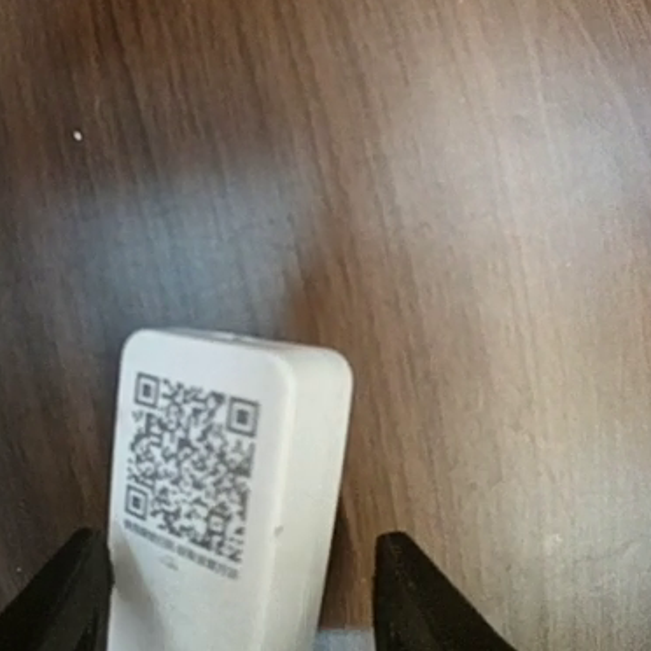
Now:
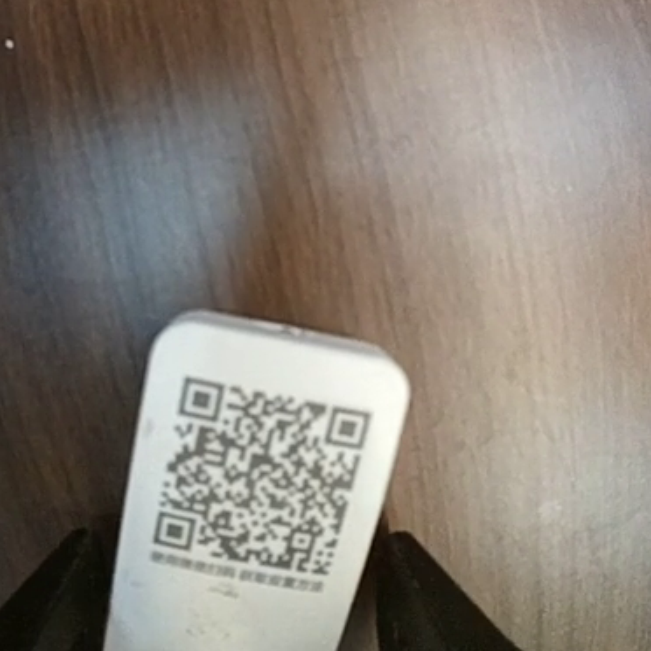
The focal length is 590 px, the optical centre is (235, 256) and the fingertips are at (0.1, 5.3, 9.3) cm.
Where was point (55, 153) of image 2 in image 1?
[122, 237]
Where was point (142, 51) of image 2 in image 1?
[199, 148]
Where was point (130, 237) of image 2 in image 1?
[190, 313]
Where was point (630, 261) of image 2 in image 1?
[622, 324]
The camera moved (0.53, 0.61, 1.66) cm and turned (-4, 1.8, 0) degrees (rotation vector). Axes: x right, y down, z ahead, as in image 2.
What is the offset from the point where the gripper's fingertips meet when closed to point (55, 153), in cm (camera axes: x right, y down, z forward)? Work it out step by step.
Same point in image 1: (122, 237)
Lens distortion: too large to triangulate
Depth by eye ≈ 9.8 cm
Right of the camera = (x − centre x) × depth ÷ focal length = (55 − 235) × 9.8 ÷ 590 = -3.0 cm
Down from the camera = (y − centre y) × depth ÷ focal length = (153 − 256) × 9.8 ÷ 590 = -1.7 cm
Offset = (right, down, depth) − fingertips = (-3.0, -1.7, 9.8) − (0.1, 5.3, 9.3) = (-3.1, -7.0, 0.5) cm
Would the fingertips close on that exact spot? no
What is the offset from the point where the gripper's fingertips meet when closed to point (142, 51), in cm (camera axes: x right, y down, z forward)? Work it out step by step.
Same point in image 1: (199, 148)
Lens distortion: too large to triangulate
Depth by eye ≈ 9.7 cm
Right of the camera = (x − centre x) × depth ÷ focal length = (142 − 235) × 9.7 ÷ 590 = -1.5 cm
Down from the camera = (y − centre y) × depth ÷ focal length = (51 − 256) × 9.7 ÷ 590 = -3.4 cm
Offset = (right, down, depth) − fingertips = (-1.5, -3.4, 9.7) − (0.1, 5.3, 9.3) = (-1.6, -8.7, 0.4) cm
Would the fingertips close on that exact spot? no
